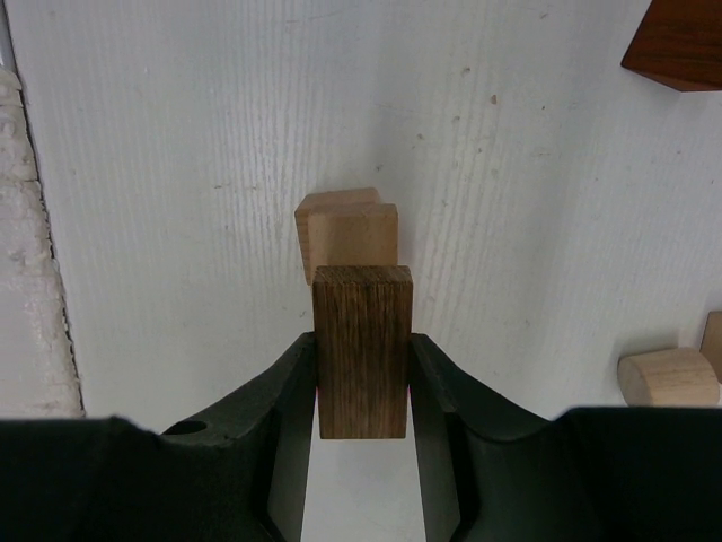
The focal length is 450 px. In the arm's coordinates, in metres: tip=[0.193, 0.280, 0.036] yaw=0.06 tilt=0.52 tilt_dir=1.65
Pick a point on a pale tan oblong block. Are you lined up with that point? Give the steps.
Pale tan oblong block: pixel (350, 232)
Going straight down, the gripper lands at: (365, 331)
Error right in the image ~ -0.005 m
Error up in the image ~ 0.032 m
Image right, in the arm's axes = (cos(yaw), sin(yaw)) = (cos(0.06), sin(0.06)) = (0.998, 0.060)
Image up, in the arm's axes = (-sin(yaw), cos(yaw)) = (-0.060, 0.998)
Move = error right * image right + error up * image up = -0.005 * (0.998, 0.060) + 0.032 * (-0.060, 0.998) = (-0.007, 0.032) m
New position = tip + move = (0.193, 0.280) + (-0.007, 0.032) = (0.186, 0.312) m
Distance to move = sqrt((-0.007)**2 + 0.032**2) = 0.033 m
Lined up (within 0.02 m)? 0.033 >= 0.02, so no
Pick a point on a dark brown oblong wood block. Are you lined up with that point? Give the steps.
Dark brown oblong wood block: pixel (362, 299)
Going straight down, the gripper lands at: (365, 331)
Error right in the image ~ -0.001 m
Error up in the image ~ 0.018 m
Image right, in the arm's axes = (cos(yaw), sin(yaw)) = (cos(0.06), sin(0.06)) = (0.998, 0.060)
Image up, in the arm's axes = (-sin(yaw), cos(yaw)) = (-0.060, 0.998)
Move = error right * image right + error up * image up = -0.001 * (0.998, 0.060) + 0.018 * (-0.060, 0.998) = (-0.002, 0.018) m
New position = tip + move = (0.193, 0.280) + (-0.002, 0.018) = (0.191, 0.298) m
Distance to move = sqrt((-0.002)**2 + 0.018**2) = 0.018 m
Lined up (within 0.02 m)? 0.018 < 0.02, so yes
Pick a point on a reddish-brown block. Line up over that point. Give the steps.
Reddish-brown block: pixel (677, 45)
Going straight down, the gripper lands at: (365, 331)
Error right in the image ~ 0.111 m
Error up in the image ~ 0.093 m
Image right, in the arm's axes = (cos(yaw), sin(yaw)) = (cos(0.06), sin(0.06)) = (0.998, 0.060)
Image up, in the arm's axes = (-sin(yaw), cos(yaw)) = (-0.060, 0.998)
Move = error right * image right + error up * image up = 0.111 * (0.998, 0.060) + 0.093 * (-0.060, 0.998) = (0.105, 0.099) m
New position = tip + move = (0.193, 0.280) + (0.105, 0.099) = (0.298, 0.379) m
Distance to move = sqrt(0.105**2 + 0.099**2) = 0.144 m
Lined up to begin with (within 0.02 m)? 0.144 >= 0.02, so no
